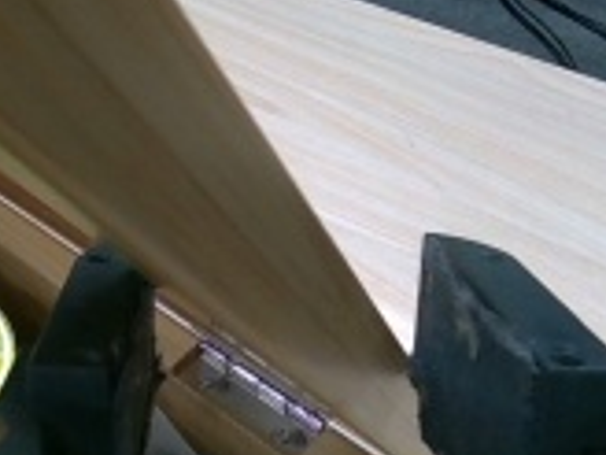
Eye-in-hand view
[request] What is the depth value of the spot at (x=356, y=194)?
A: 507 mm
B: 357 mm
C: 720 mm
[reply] B
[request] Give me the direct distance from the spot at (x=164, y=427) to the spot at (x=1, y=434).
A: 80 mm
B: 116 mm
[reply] B
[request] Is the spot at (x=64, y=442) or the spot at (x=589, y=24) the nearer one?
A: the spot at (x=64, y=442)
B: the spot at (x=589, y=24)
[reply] A
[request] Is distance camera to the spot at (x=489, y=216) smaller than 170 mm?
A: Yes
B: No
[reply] B
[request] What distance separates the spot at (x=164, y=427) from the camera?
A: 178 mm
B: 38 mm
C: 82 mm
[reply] A
